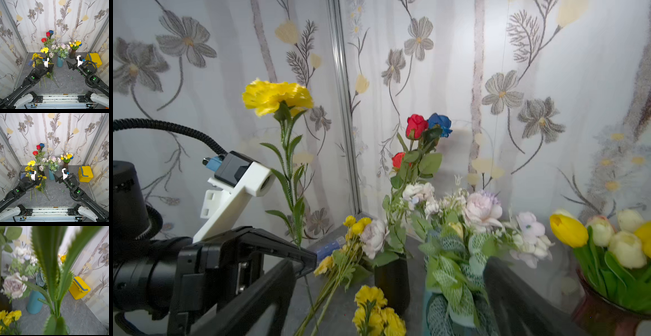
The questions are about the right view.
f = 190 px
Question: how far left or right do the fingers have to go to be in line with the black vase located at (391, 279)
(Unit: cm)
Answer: right by 1.1cm

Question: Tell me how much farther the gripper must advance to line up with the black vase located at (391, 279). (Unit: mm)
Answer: 227mm

